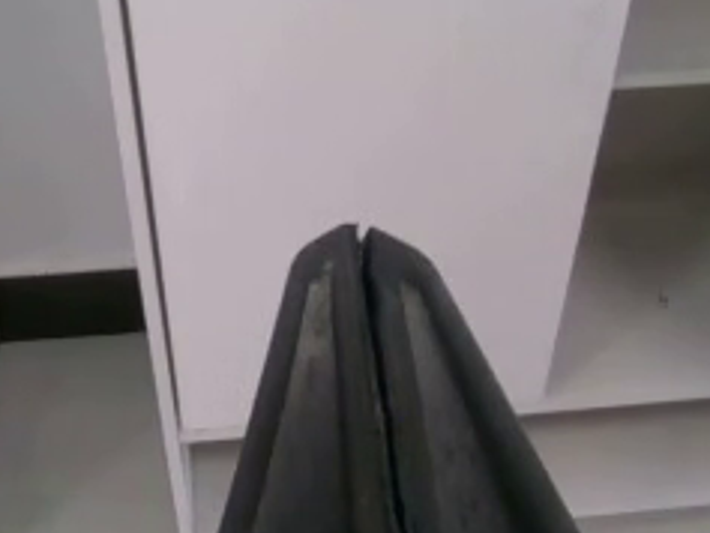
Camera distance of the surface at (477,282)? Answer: Maybe 0.639 m.
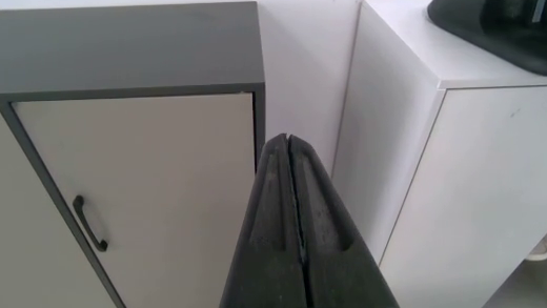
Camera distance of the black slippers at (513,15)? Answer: Maybe 0.468 m.
